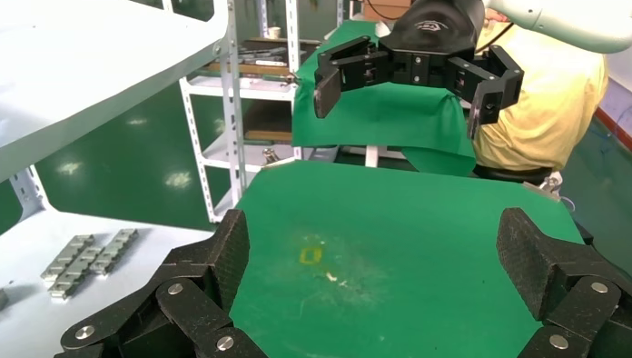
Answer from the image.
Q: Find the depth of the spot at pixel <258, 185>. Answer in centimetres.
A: 73.7 cm
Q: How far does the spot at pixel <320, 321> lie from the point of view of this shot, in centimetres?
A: 48.2 cm
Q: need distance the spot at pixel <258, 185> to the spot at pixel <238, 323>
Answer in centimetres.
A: 30.4 cm
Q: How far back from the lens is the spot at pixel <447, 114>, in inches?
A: 50.2 in
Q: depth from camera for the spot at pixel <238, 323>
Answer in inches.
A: 18.9 in
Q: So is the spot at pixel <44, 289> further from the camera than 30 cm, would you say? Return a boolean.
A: True
